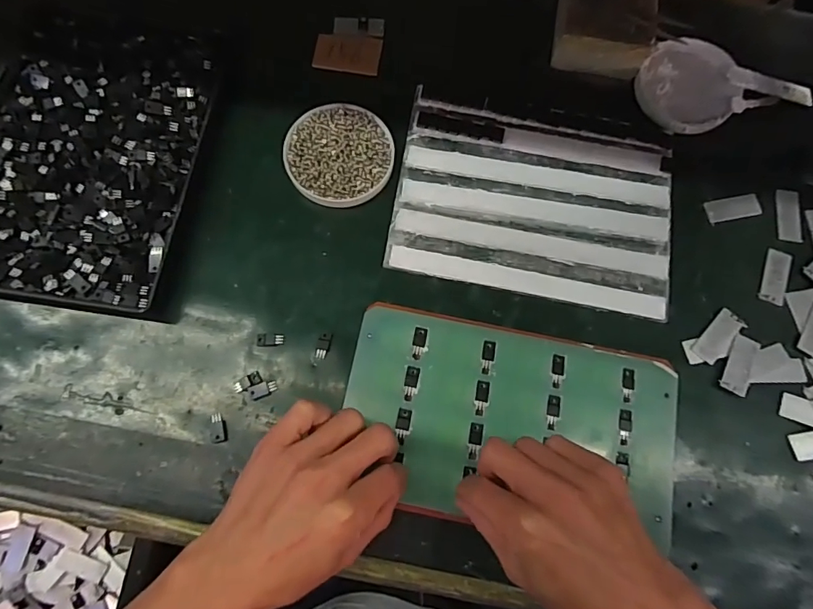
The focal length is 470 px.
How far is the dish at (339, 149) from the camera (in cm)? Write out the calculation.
Edges: (282, 155), (395, 155)
Physical size ≈ 10.4 cm
Size in the image = 395 - 282 = 113 px
Distance from the camera = focal length · physical size / size in the image = 470 · 10.4 / 113 = 43.3 cm
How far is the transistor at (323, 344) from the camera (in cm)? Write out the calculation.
Edges: (326, 333), (319, 359)
Physical size ≈ 2.3 cm
Size in the image = √((326 - 319)² + (359 - 333)²) = 27 px
Distance from the camera = focal length · physical size / size in the image = 470 · 2.3 / 27 = 40.0 cm
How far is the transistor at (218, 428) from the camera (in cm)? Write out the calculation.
Edges: (217, 412), (219, 443)
Physical size ≈ 2.5 cm
Size in the image = √((219 - 217)² + (443 - 412)²) = 31 px
Distance from the camera = focal length · physical size / size in the image = 470 · 2.5 / 31 = 37.9 cm
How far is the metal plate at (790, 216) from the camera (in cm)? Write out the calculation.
Edges: (787, 190), (790, 241)
Physical size ≈ 4.8 cm
Size in the image = √((790 - 787)² + (241 - 190)²) = 51 px
Distance from the camera = focal length · physical size / size in the image = 470 · 4.8 / 51 = 44.2 cm
